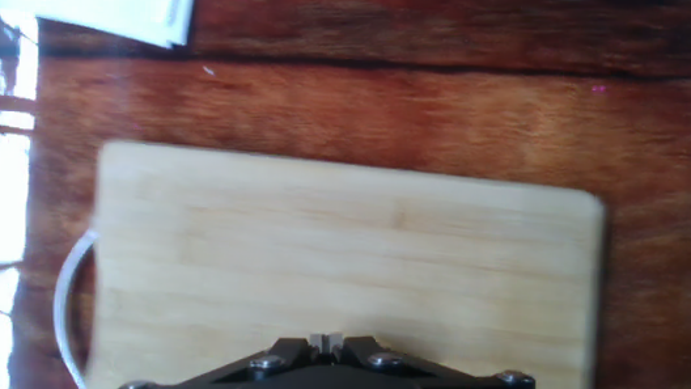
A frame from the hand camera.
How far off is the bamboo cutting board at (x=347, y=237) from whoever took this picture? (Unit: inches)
~15.6 in
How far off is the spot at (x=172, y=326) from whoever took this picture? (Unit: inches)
~15.8 in
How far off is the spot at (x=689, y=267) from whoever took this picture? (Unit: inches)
~16.2 in
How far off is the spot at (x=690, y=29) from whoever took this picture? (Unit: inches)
~16.0 in
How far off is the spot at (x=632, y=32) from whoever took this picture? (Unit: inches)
~16.0 in
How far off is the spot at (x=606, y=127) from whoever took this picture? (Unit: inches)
~16.1 in
